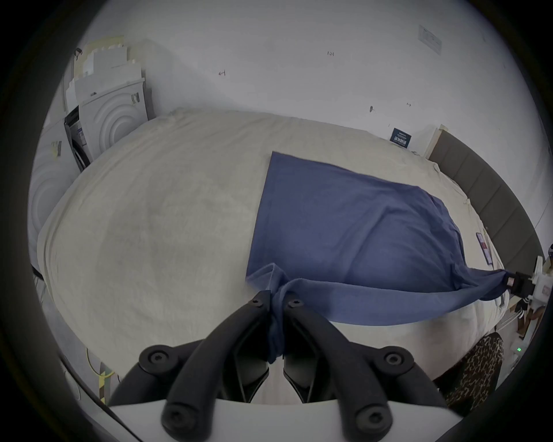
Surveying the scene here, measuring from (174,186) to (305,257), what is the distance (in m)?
0.312

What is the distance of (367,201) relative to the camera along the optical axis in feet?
1.160

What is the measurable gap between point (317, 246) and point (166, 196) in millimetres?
316

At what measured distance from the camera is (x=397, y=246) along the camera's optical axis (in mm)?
277

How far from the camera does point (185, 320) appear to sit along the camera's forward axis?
0.527ft

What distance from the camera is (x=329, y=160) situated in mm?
461

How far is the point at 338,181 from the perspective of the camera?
0.389 metres

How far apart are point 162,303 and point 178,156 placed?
40.4cm

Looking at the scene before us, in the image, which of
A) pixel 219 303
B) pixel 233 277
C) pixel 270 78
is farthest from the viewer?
pixel 270 78

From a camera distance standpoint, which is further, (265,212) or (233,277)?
(265,212)

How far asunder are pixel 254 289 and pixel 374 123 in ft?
3.988

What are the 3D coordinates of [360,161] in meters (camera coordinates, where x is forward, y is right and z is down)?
(0.503, 0.295, -0.213)

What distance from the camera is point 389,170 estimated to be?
50.7 centimetres

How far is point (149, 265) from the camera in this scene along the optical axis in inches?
7.74

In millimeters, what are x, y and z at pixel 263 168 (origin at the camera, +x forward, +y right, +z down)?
(385, -32, -130)

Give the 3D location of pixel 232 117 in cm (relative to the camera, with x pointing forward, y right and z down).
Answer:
(70.3, -22.7, -52.8)

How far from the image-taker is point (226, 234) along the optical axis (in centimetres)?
25.5

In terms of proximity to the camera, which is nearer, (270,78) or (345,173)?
(345,173)

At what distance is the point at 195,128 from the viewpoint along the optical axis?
565mm

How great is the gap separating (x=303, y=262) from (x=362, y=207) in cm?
20.5

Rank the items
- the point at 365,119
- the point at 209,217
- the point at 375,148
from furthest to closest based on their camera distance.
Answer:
the point at 365,119 > the point at 375,148 > the point at 209,217

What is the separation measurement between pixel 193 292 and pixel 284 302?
157mm

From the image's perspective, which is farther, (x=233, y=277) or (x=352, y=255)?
(x=352, y=255)
